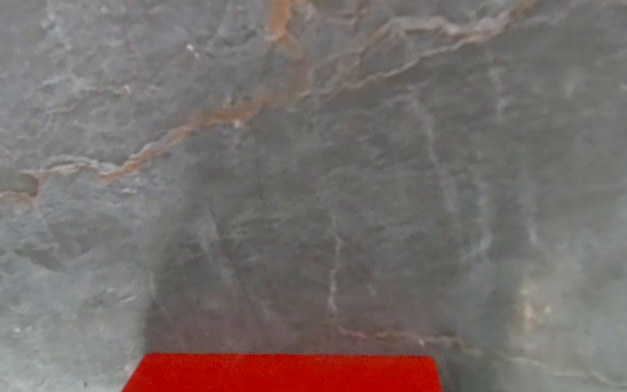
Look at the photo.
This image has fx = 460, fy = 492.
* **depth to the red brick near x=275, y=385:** 93 mm
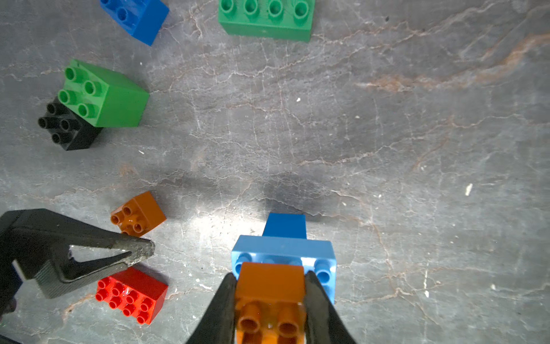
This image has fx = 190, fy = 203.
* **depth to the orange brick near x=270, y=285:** 86 mm
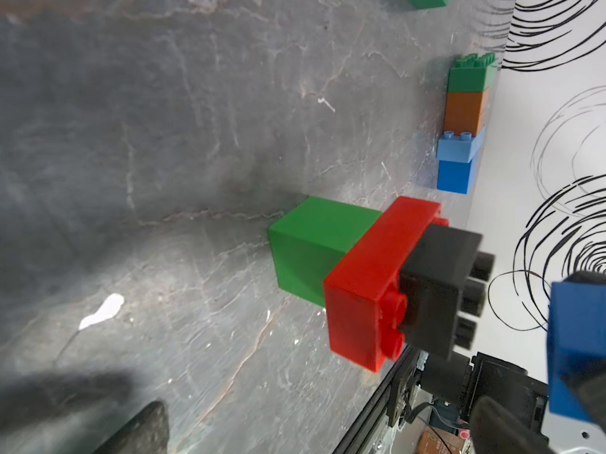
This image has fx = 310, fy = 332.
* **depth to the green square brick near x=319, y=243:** 119 mm
